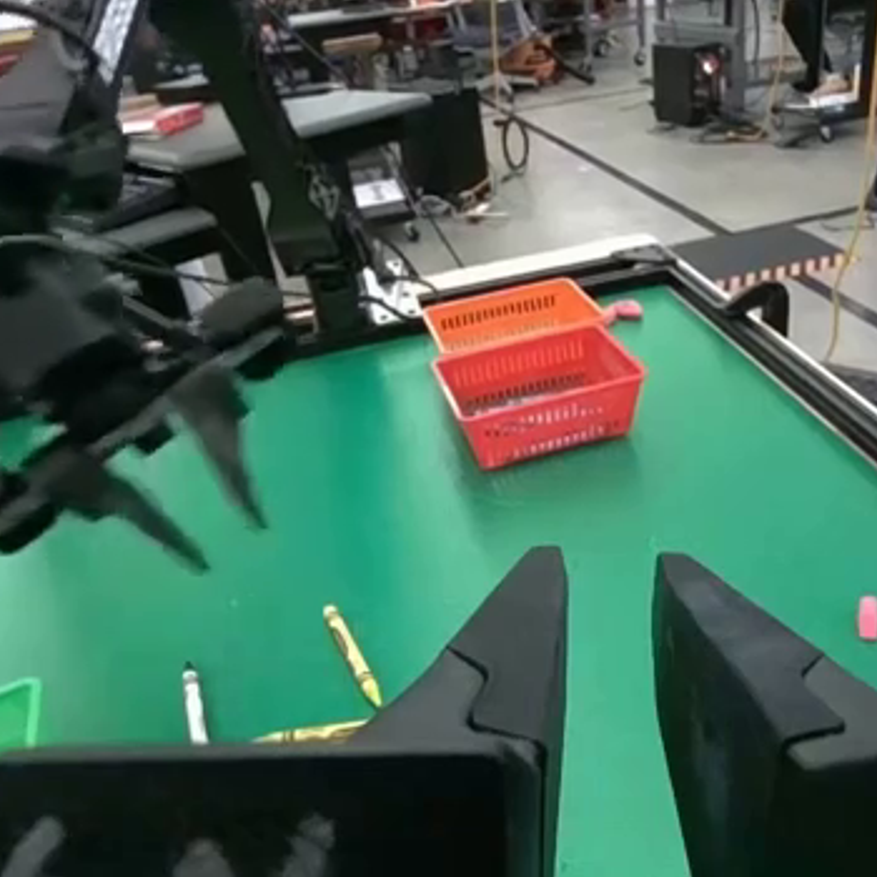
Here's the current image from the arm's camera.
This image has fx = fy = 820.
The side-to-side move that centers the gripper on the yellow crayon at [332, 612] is 138 mm left.
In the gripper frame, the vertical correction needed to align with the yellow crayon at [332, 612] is 222 mm down.
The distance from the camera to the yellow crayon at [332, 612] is 514 mm.
